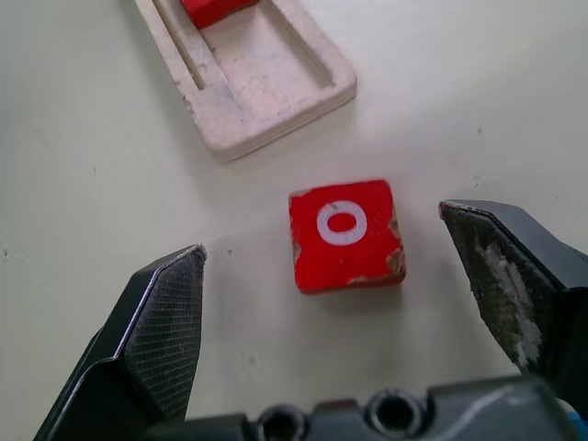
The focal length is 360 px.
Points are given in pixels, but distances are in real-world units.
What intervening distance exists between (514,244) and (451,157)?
0.061 meters

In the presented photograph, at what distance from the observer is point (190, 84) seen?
0.440ft

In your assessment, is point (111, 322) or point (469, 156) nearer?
point (111, 322)

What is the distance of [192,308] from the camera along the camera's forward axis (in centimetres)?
9.0

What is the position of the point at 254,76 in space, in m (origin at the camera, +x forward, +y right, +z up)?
(0.141, -0.013, 0.056)

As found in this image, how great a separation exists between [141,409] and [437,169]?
10.8 centimetres

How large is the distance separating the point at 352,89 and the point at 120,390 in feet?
0.378

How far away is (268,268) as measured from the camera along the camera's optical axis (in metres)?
0.117

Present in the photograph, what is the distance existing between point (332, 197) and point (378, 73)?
60 millimetres

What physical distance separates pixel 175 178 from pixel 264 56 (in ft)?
0.197

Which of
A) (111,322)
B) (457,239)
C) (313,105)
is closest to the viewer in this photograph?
(111,322)

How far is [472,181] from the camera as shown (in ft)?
0.388

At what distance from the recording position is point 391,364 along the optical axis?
0.330ft

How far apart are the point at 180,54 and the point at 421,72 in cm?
9.4

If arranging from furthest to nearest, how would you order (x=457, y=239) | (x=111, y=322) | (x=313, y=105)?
(x=313, y=105), (x=457, y=239), (x=111, y=322)

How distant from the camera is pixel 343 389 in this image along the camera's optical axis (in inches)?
3.97

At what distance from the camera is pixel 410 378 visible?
0.098 m

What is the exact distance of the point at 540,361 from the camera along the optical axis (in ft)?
0.210

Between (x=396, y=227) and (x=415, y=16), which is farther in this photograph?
(x=415, y=16)

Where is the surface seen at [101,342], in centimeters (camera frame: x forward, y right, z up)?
(6.2, -3.3, -2.1)

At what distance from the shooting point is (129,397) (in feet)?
0.206

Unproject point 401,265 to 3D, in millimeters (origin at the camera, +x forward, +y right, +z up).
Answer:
(98, 30, -12)
